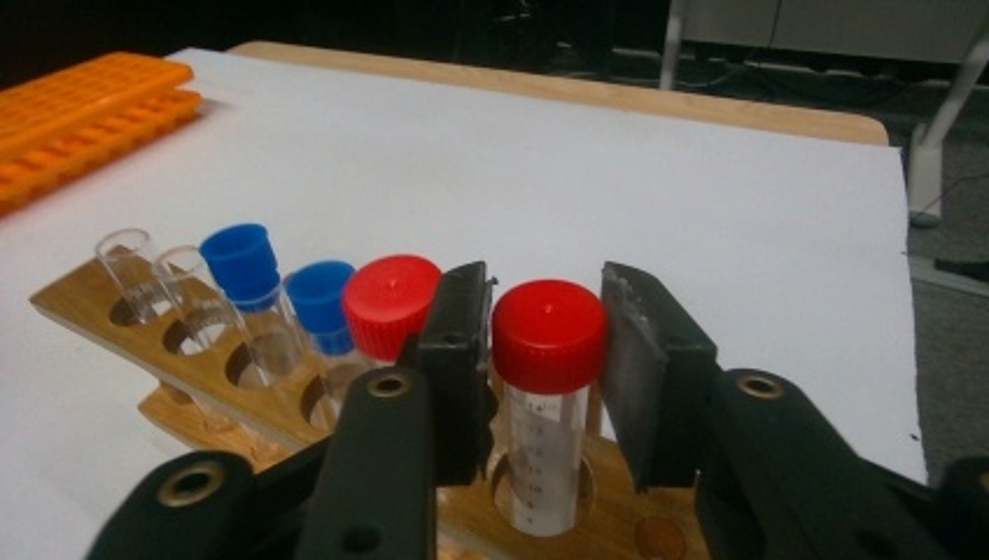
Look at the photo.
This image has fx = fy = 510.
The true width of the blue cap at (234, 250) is 1.5 cm.
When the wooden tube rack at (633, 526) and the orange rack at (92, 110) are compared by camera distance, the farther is the orange rack.
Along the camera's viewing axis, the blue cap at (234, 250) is 13.0 cm out.
